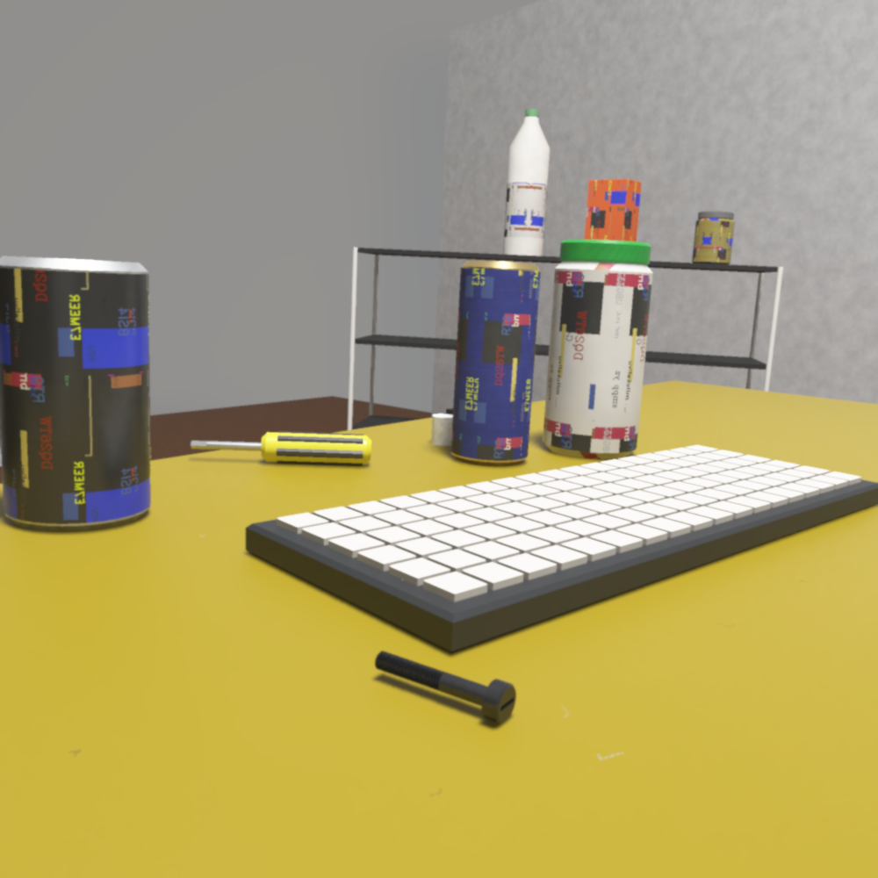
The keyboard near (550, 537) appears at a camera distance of 36.8 centimetres.
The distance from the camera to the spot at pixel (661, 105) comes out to 426.8 centimetres.
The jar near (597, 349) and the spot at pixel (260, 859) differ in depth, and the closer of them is the spot at pixel (260, 859).
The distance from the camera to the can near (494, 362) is 56.7 centimetres.
